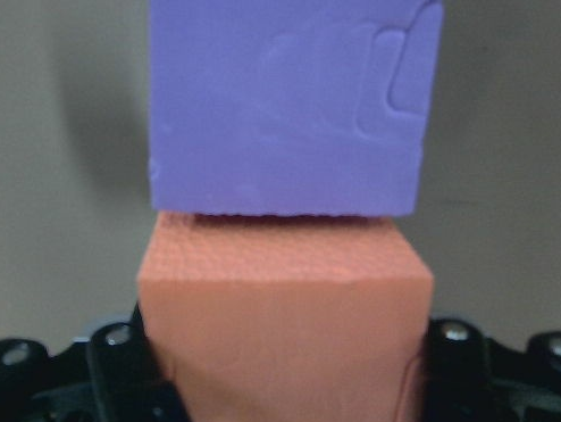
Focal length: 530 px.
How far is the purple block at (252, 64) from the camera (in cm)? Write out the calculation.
Real span ≈ 5.6 cm
Edge pixels: (151, 63), (434, 66)
Span in the image = sqrt((434 - 151)^2 + (66 - 63)^2) = 283 px
Depth = focal length * real span / span in the image = 530 * 5.6 / 283 = 10.5 cm
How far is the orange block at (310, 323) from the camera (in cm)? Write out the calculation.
Real span ≈ 5.6 cm
Edge pixels: (143, 319), (426, 326)
Span in the image = sqrt((426 - 143)^2 + (326 - 319)^2) = 283 px
Depth = focal length * real span / span in the image = 530 * 5.6 / 283 = 10.5 cm
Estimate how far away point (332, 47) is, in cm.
10.5
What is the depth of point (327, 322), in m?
0.106
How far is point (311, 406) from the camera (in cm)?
11.3
